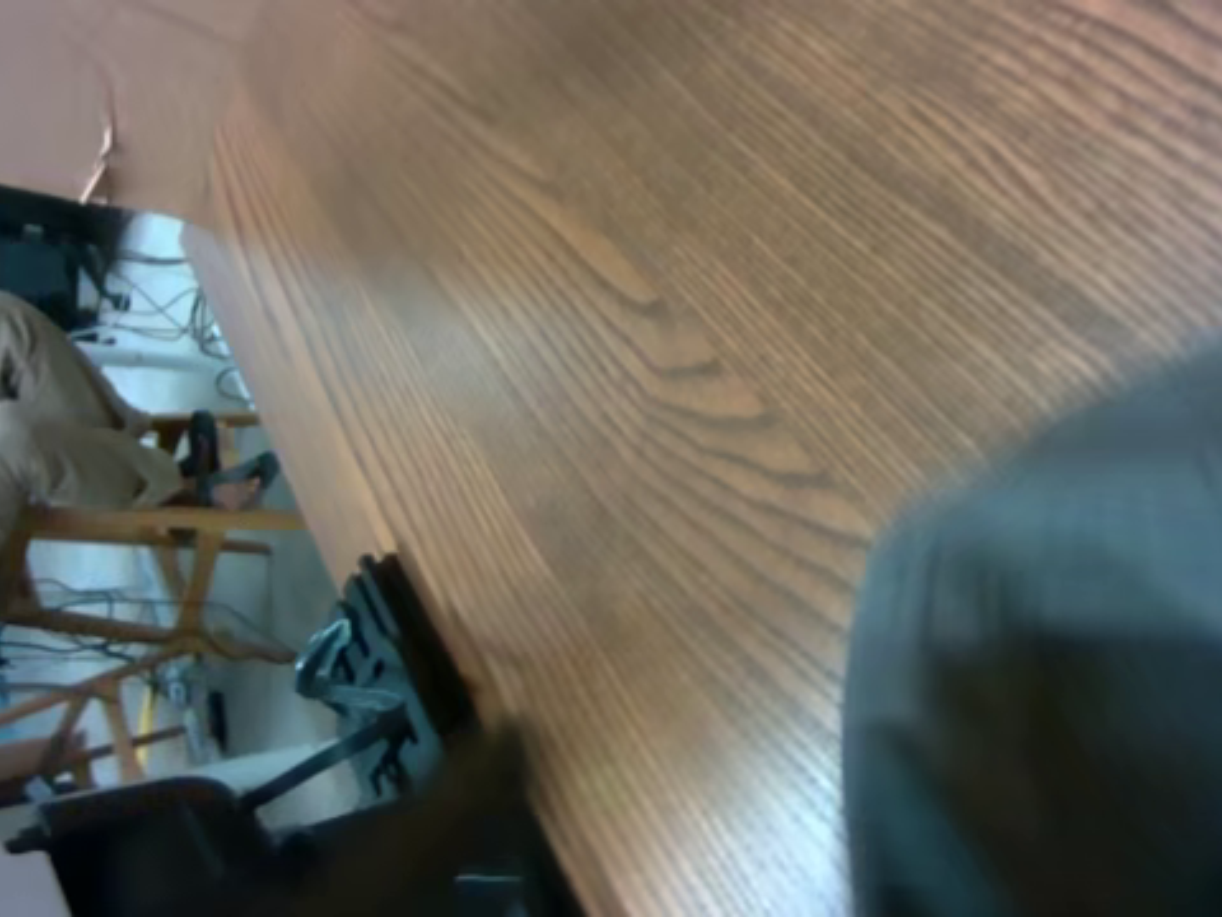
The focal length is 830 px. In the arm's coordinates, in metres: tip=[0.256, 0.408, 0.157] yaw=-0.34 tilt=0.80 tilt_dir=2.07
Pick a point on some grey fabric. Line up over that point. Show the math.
Grey fabric: at (1151, 612)
Where the gripper would land: (1033, 629)
Gap right in the picture ≈ 0.026 m
Gap up in the picture ≈ 0.006 m
Picture right, in the arm's axes = (cos(yaw), sin(yaw)) = (cos(-0.34), sin(-0.34)) = (0.943, -0.333)
Picture up, in the arm's axes = (-sin(yaw), cos(yaw)) = (0.333, 0.943)
Move = gap right * picture right + gap up * picture up = 0.026 * (0.943, -0.333) + 0.006 * (0.333, 0.943) = (0.027, -0.003) m
Target = tip + move = (0.256, 0.408) + (0.027, -0.003) = (0.283, 0.405) m
Length of the move = sqrt(0.027^2 + (-0.003)^2) = 0.027 m
Already lined up (within 0.02 m)? 0.027 >= 0.02, so no
